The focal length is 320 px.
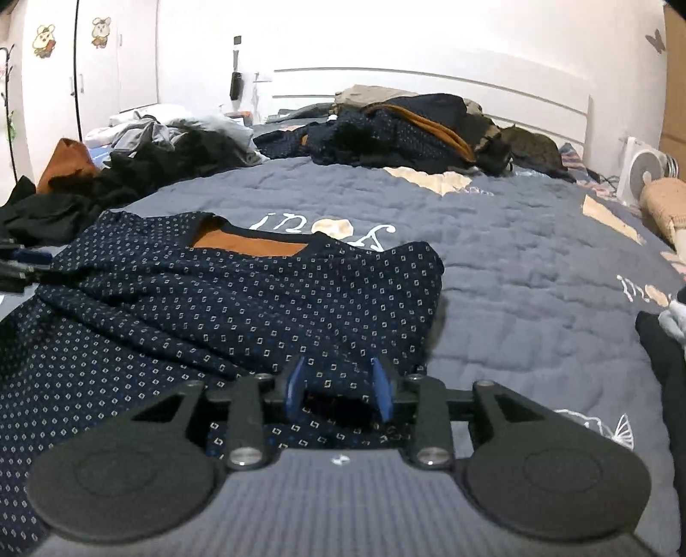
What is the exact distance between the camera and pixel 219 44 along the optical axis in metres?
1.561

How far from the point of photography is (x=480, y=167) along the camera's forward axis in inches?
30.53

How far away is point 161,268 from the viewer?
297mm

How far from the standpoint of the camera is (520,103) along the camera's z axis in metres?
1.185

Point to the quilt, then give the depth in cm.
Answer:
(515, 257), 38.7 cm

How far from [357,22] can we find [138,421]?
1870 millimetres

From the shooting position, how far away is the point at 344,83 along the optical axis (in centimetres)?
144.3

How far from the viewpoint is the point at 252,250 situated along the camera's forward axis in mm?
377

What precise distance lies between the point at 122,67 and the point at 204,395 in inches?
101.84

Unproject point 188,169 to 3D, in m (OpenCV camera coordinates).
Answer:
(-0.349, -0.273, 0.641)

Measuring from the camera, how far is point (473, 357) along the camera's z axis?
249mm

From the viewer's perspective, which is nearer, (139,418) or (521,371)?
(139,418)

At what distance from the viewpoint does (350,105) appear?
1.174 m

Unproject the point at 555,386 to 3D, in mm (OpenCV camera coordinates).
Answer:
(183, 84, 215)

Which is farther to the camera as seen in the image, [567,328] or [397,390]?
[567,328]

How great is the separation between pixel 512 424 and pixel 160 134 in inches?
30.90

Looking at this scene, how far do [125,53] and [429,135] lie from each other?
89.94 inches

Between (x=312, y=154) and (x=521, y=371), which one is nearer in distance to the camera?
(x=521, y=371)
